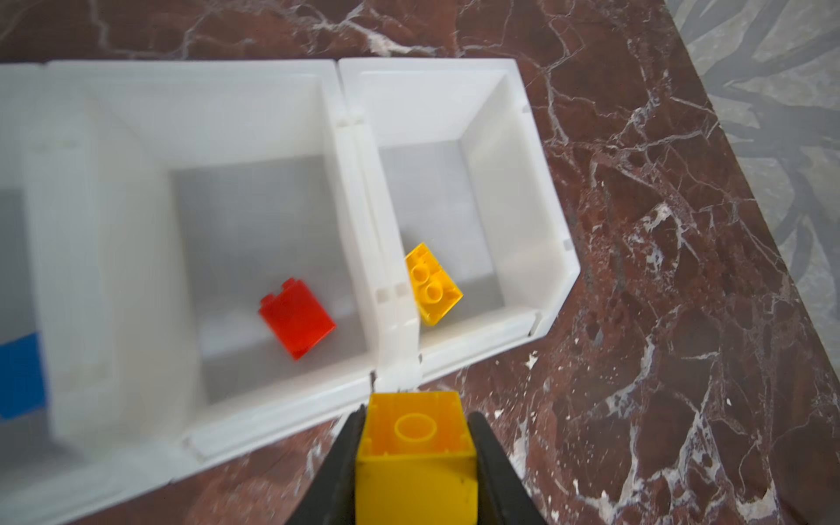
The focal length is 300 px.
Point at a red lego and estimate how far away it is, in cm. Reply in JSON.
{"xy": [293, 312], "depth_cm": 18.9}
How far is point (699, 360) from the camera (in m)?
0.308
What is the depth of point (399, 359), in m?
0.162
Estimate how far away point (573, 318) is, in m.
0.273
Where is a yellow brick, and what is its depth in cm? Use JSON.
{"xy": [415, 458], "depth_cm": 7.5}
